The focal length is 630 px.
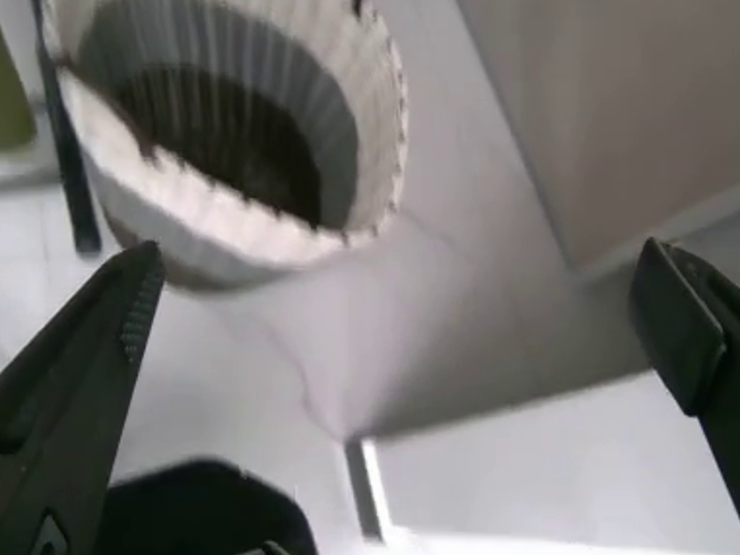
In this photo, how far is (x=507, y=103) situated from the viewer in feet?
4.581

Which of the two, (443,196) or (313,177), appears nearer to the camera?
(313,177)

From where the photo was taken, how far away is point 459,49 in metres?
1.444

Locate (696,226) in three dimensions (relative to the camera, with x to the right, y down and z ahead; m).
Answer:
(0.550, -0.088, 1.070)

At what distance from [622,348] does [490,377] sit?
32.8 cm

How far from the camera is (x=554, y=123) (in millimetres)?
1291

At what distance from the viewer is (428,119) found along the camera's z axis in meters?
1.342

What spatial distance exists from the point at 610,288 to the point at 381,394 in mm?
582

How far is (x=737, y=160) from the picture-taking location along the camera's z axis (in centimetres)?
99.4

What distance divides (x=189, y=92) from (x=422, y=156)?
49.5 centimetres

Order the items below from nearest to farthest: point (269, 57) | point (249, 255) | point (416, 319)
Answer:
point (249, 255), point (269, 57), point (416, 319)

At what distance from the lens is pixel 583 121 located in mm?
1229

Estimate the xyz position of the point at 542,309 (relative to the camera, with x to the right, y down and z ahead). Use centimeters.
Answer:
(34.8, 6.3, 127.8)

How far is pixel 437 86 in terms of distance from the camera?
138.1 cm

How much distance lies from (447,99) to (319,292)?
1.798 feet

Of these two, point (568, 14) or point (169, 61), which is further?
point (568, 14)

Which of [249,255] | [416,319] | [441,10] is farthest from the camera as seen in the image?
[441,10]

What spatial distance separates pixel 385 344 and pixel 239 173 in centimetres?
39.3

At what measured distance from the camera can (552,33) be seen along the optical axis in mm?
1264

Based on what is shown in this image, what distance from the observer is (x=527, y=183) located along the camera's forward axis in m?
1.374

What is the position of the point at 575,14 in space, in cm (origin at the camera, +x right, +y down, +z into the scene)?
(39.6, -50.7, 121.2)

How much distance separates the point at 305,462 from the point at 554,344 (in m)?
0.552
